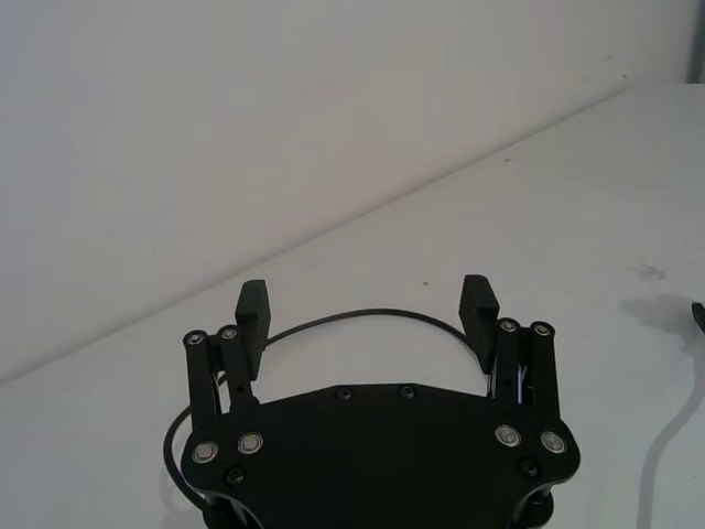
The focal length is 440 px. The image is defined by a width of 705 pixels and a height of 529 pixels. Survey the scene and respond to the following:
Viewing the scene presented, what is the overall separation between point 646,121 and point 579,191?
0.798 feet

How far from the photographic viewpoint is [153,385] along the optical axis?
39.6cm

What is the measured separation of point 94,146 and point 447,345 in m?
0.360

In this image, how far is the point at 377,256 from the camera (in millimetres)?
500

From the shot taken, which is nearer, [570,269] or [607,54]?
[570,269]

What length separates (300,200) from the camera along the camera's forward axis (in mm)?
520

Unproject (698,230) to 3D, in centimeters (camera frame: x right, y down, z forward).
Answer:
(33.6, -3.4, 41.5)

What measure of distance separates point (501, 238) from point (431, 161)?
16.6 centimetres

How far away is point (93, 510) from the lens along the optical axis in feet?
0.970

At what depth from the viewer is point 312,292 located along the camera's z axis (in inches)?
18.49

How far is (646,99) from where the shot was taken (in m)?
0.725

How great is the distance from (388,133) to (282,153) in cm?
13.9

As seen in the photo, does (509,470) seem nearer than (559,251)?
Yes

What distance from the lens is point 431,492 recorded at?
0.098 metres

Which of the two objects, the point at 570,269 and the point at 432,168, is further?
the point at 432,168

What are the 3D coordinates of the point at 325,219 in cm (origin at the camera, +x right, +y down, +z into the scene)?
(-3.3, -5.9, 55.1)

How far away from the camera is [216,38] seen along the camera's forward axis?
397 millimetres
